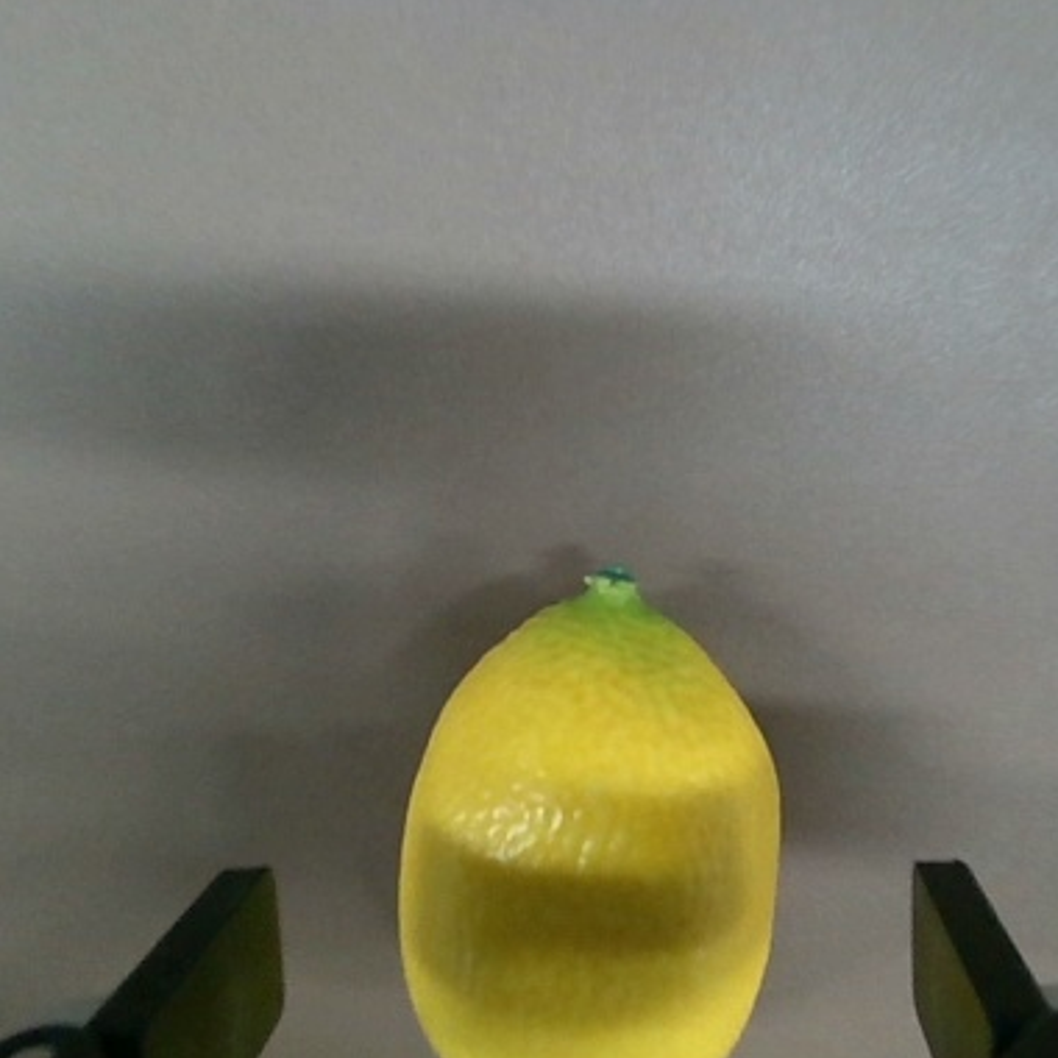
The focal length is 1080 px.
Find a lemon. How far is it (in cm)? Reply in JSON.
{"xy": [591, 833], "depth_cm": 15.4}
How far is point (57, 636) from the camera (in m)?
0.207
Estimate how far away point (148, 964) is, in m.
0.121
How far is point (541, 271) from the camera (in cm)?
19.5
